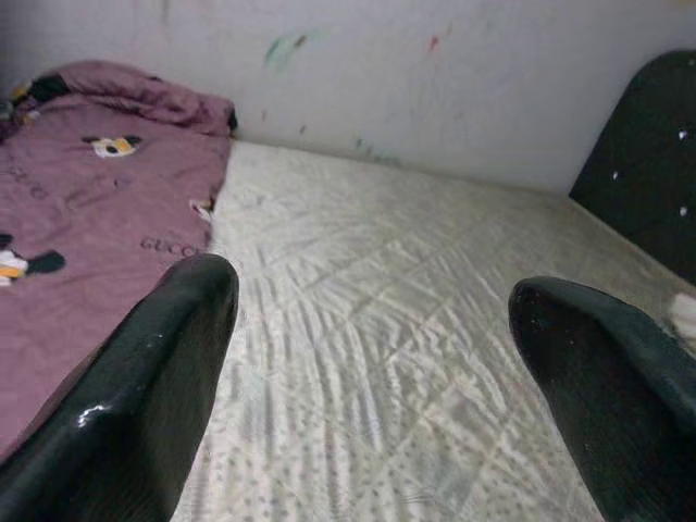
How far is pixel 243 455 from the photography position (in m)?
0.486

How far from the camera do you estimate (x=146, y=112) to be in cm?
113.8

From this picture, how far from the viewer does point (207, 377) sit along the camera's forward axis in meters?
0.085

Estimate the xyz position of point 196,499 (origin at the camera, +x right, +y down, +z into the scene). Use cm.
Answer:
(-15.3, 23.8, 43.6)

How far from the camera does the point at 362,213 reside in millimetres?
1085

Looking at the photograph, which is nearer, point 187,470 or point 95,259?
point 187,470

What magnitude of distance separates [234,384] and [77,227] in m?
0.405

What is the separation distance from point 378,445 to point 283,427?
0.119 meters

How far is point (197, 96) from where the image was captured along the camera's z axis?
3.863 feet

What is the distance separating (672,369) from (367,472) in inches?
19.60

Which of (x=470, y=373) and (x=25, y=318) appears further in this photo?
(x=470, y=373)

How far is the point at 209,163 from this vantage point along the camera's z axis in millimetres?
1031

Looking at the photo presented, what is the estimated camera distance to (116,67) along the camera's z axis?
113.4 centimetres

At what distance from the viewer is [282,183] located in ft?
3.677

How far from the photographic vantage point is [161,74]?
3.911 ft

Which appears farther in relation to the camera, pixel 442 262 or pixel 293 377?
pixel 442 262

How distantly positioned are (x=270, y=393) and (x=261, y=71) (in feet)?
3.245

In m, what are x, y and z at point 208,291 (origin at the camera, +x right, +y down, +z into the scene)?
(-0.027, 0.006, 0.083)

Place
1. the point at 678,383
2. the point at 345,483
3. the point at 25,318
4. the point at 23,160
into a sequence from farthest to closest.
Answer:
the point at 23,160
the point at 25,318
the point at 345,483
the point at 678,383

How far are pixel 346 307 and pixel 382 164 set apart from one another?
81.5 cm

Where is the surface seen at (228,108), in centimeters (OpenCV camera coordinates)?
(-32.5, -41.1, 117.8)

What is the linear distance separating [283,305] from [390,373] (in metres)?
0.205

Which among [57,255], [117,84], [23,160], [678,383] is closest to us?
[678,383]
